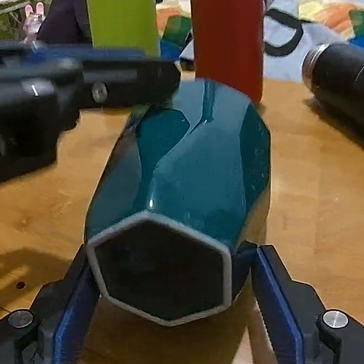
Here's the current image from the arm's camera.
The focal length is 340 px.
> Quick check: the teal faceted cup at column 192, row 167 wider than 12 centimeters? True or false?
False.
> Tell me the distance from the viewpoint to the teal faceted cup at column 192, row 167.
9.7 centimeters.
